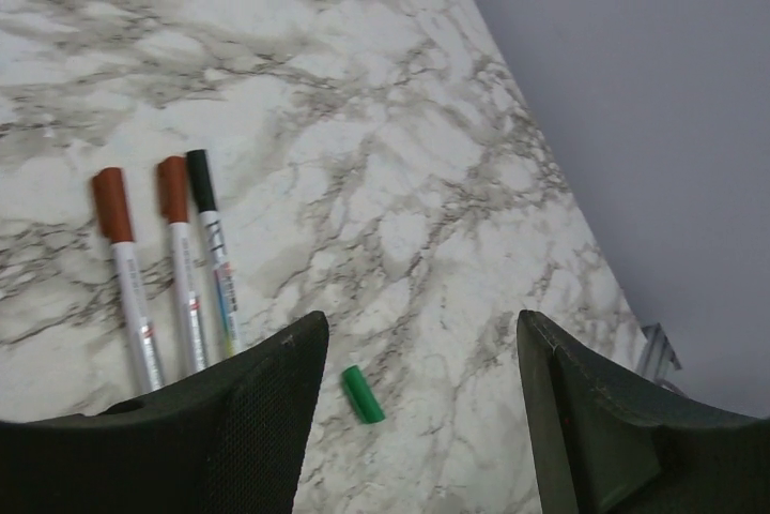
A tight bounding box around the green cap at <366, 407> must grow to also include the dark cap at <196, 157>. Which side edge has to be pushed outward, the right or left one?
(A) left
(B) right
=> (A)
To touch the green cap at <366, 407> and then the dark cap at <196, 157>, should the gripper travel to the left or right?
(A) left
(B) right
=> (A)
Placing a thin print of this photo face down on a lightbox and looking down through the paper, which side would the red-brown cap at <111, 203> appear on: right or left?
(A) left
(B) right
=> (B)
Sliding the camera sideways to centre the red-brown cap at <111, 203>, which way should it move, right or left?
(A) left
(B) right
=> (A)
